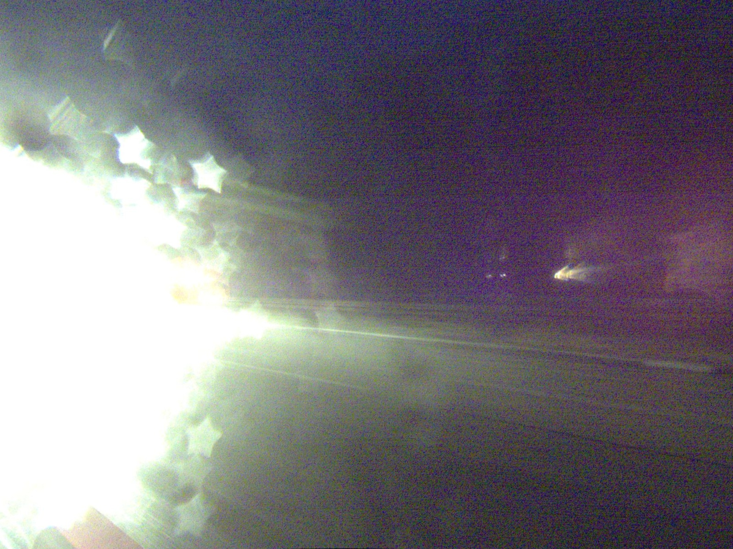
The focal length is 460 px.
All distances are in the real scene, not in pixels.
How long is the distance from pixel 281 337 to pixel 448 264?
22.7 meters

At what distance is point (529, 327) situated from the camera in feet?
32.9

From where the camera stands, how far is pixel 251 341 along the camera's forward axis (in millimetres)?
10950

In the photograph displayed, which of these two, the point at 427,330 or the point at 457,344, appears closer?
the point at 457,344

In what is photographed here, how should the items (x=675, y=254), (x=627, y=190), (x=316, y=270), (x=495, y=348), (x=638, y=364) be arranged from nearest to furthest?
(x=638, y=364) < (x=495, y=348) < (x=675, y=254) < (x=627, y=190) < (x=316, y=270)

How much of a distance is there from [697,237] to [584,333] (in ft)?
74.5

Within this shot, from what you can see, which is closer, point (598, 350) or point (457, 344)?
point (598, 350)

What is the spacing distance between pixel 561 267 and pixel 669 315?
24023mm

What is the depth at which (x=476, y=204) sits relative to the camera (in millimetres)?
33921

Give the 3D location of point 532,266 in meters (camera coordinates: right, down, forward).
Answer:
(11.35, -0.52, 32.03)

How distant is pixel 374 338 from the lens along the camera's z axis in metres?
11.3

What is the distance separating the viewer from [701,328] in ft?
27.0

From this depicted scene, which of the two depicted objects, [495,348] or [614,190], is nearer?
[495,348]

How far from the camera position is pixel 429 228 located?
39.0 meters

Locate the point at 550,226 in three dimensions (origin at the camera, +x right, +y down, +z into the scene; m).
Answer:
(12.08, -3.09, 30.62)

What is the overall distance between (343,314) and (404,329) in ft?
9.38

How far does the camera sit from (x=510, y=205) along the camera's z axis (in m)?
33.5

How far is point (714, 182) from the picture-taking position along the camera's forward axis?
105 feet

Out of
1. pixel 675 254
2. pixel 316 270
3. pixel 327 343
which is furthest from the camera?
pixel 316 270

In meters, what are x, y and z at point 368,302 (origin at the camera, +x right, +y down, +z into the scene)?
(0.03, 0.73, 12.37)

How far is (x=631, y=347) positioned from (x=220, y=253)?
53.5 meters

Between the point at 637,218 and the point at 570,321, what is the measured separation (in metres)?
25.3

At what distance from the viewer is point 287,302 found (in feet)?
47.2
